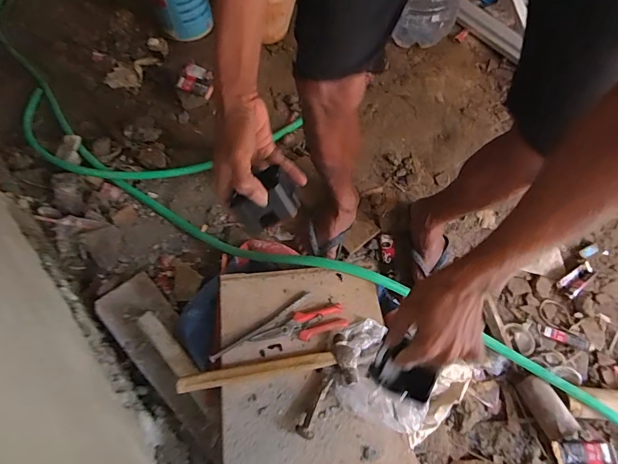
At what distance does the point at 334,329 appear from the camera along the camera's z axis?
70.5 cm

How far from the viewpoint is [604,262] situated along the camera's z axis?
36.98 inches

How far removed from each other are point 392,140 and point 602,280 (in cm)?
61.7

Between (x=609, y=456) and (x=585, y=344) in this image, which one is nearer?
(x=609, y=456)

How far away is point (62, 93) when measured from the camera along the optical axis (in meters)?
1.115

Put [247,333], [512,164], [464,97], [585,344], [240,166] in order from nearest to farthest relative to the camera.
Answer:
[240,166] < [512,164] < [247,333] < [585,344] < [464,97]

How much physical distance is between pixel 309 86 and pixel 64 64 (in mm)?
1022

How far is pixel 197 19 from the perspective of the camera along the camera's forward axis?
120.8 cm

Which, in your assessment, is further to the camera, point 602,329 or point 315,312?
point 602,329

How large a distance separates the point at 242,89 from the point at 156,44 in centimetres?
99.7

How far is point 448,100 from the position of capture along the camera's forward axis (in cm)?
118.6

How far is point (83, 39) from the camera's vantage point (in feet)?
4.036

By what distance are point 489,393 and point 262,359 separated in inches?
18.47

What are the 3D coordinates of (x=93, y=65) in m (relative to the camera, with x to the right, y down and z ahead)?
(-0.651, -0.503, 1.194)

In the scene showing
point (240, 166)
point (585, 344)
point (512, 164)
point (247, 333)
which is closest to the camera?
point (240, 166)

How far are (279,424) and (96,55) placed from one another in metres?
1.199

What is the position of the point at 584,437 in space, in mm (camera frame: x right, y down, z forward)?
(527, 393, 745)

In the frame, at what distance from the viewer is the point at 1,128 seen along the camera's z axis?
107.6 cm

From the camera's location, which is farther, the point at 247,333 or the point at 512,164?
the point at 247,333

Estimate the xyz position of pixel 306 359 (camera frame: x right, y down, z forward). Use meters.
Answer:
(-0.003, 0.216, 0.663)

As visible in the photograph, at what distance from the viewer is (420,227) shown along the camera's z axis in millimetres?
887

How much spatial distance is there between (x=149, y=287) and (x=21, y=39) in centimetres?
99.4

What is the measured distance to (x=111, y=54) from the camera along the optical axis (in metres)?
1.228
